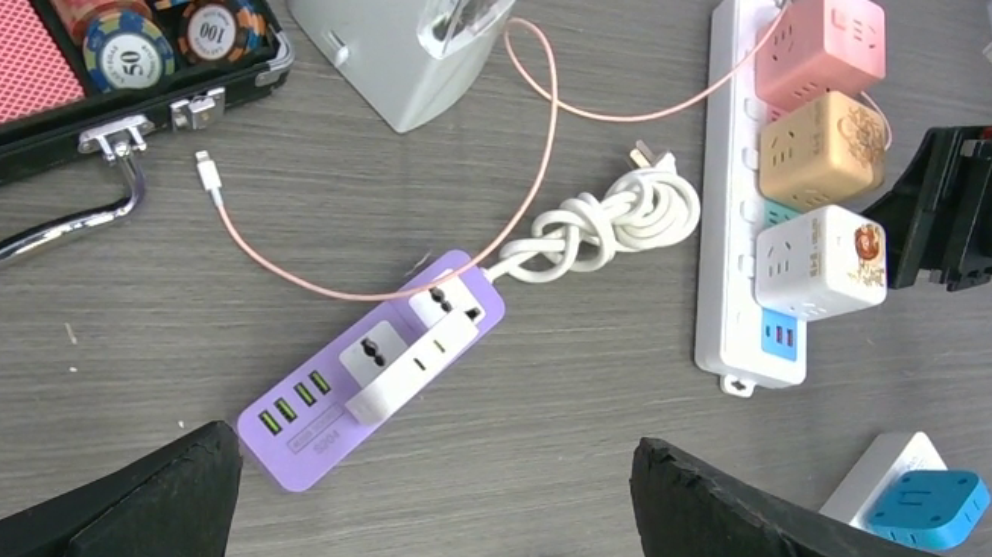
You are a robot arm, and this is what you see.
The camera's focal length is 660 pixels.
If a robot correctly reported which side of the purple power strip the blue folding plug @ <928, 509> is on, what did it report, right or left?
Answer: Right.
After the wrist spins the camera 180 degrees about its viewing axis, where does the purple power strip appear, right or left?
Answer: Right.
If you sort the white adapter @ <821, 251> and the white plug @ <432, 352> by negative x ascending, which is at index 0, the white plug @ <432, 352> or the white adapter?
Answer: The white adapter.
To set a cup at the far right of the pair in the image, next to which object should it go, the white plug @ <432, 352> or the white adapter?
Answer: The white adapter.
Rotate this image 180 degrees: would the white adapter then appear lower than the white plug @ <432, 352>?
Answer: Yes.
